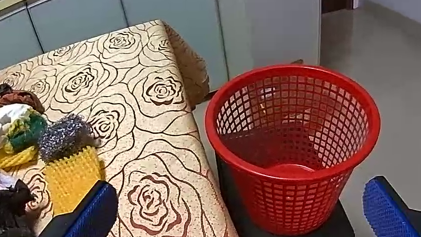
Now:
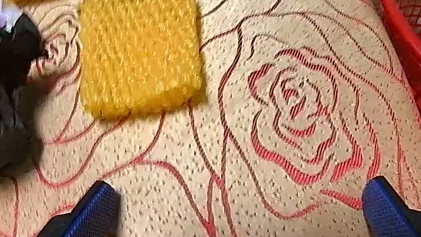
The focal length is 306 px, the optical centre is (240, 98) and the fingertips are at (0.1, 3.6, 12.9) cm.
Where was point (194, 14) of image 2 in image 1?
[98, 169]
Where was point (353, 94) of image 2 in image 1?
[177, 190]
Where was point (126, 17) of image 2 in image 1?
[67, 175]
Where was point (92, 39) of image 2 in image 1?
[54, 188]
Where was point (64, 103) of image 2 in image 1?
[46, 221]
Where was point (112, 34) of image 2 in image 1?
[63, 185]
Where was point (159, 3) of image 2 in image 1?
[81, 166]
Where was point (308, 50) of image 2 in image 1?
[155, 174]
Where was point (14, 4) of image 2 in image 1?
[2, 170]
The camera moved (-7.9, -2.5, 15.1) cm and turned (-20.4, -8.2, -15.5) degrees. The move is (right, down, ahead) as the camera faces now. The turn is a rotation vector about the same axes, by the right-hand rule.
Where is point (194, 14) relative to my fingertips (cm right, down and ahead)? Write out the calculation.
Match in image 1: (98, 169)
Lens distortion: too large to triangulate
Depth by eye ≈ 14.4 cm
Right of the camera ≈ -2.3 cm
Down from the camera ≈ -4.1 cm
Offset = (right, down, depth) - fingertips = (-2.3, -4.1, 14.4) - (0.1, 3.6, 12.9) = (-2.4, -7.7, 1.5) cm
Is that point where the fingertips would close? no
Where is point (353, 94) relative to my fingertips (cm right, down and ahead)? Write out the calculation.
Match in image 1: (177, 190)
Lens distortion: too large to triangulate
Depth by eye ≈ 13.8 cm
Right of the camera ≈ 5.4 cm
Down from the camera ≈ -0.2 cm
Offset = (right, down, depth) - fingertips = (5.4, -0.2, 13.8) - (0.1, 3.6, 12.9) = (5.3, -3.8, 0.9) cm
Is that point where the fingertips would close? no
